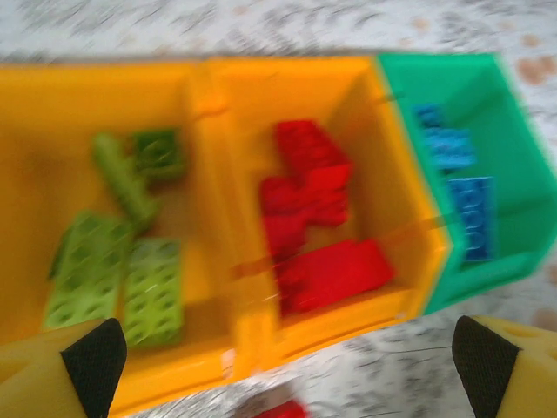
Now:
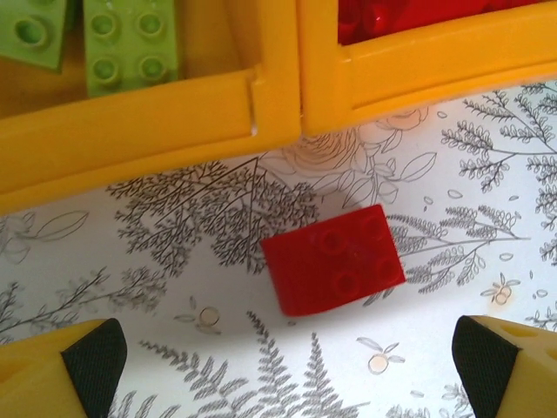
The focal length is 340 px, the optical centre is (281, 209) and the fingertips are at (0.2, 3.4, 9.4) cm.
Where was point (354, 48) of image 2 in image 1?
[285, 330]
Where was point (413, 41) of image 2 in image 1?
[316, 322]
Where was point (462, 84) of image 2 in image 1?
[343, 336]
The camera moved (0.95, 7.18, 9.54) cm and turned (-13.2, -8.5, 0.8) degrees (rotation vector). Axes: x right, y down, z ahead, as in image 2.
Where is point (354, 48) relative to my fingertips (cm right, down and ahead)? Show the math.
In image 1: (285, 330)
Lens distortion: small
Without the rotation = (285, 330) rotated by (13.2, 8.5, -0.8) degrees = (336, 248)
Parallax in y = 248 - 48 = 200 px
Pixels from centre = 248 - 209 = 39 px
Depth = (focal length * move down - pixels from centre * move ahead) / parallax = (340 * 7.18 - 39 * 9.54) / 200 = (2441.2 - 372.06) / 200 = 2069.14 / 200 = 10.3 cm
Right of the camera = (x - centre x) * depth / focal length = (354 - 281) * 10.3 / 340 = 2.2 cm
Down from the camera = (y - centre y) * depth / focal length = (48 - 209) * 10.3 / 340 = -4.9 cm
From the fingertips = (right, down, depth) - fingertips = (2.2, -4.9, 10.3) - (0.2, 3.4, 9.4) = (2.0, -8.3, 0.9) cm
Is that point where the fingertips would close? no
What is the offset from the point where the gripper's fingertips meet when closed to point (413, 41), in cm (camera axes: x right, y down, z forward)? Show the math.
In image 1: (316, 322)
Lens distortion: small
Without the rotation = (316, 322) rotated by (13.2, 8.5, -0.8) degrees = (366, 241)
Parallax in y = 241 - 41 = 200 px
Pixels from centre = 241 - 209 = 32 px
Depth = (focal length * move down - pixels from centre * move ahead) / parallax = (340 * 7.18 - 32 * 9.54) / 200 = (2441.2 - 305.28) / 200 = 2135.92 / 200 = 10.7 cm
Right of the camera = (x - centre x) * depth / focal length = (413 - 281) * 10.7 / 340 = 4.2 cm
Down from the camera = (y - centre y) * depth / focal length = (41 - 209) * 10.7 / 340 = -5.3 cm
From the fingertips = (right, down, depth) - fingertips = (4.2, -5.3, 10.7) - (0.2, 3.4, 9.4) = (4.0, -8.7, 1.3) cm
Is that point where the fingertips would close? no
